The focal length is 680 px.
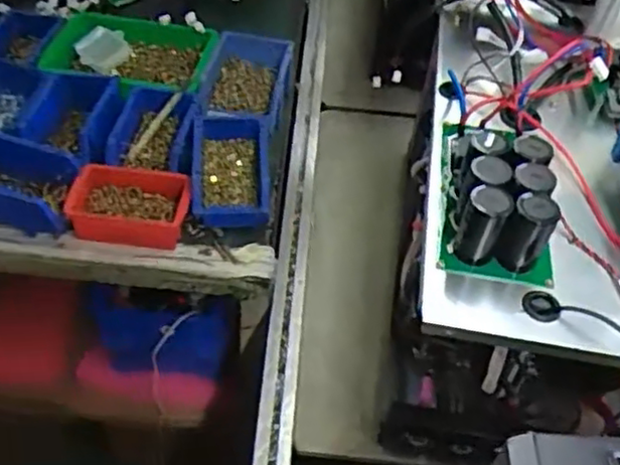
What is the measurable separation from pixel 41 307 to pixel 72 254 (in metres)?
0.22

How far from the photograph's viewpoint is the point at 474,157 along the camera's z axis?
563 mm

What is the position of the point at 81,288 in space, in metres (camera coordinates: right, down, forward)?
(-0.344, 0.084, 1.004)

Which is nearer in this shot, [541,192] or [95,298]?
[541,192]

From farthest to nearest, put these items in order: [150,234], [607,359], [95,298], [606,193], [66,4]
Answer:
[66,4]
[95,298]
[150,234]
[606,193]
[607,359]

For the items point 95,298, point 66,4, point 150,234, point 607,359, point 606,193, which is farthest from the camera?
point 66,4

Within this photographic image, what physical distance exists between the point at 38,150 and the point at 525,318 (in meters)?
0.63

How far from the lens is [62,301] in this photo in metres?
1.01

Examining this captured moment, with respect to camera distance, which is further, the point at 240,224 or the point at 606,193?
the point at 240,224

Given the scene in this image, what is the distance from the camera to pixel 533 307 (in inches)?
21.50

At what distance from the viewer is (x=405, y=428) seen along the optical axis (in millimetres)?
682

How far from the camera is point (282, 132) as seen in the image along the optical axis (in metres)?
1.02

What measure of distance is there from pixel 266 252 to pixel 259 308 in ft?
0.25

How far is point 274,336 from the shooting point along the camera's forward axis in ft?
2.72

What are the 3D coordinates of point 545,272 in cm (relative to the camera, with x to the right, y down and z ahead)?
(19.3, 3.3, 56.1)

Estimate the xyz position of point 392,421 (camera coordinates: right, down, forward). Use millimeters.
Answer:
(81, 187, 673)

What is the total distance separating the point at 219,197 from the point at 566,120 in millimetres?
431

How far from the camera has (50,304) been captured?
3.310ft

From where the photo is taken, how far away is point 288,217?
95.0 cm

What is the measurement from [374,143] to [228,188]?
0.29m

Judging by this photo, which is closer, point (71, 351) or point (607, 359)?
point (607, 359)

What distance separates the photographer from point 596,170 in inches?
28.78

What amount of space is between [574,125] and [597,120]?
2.3cm
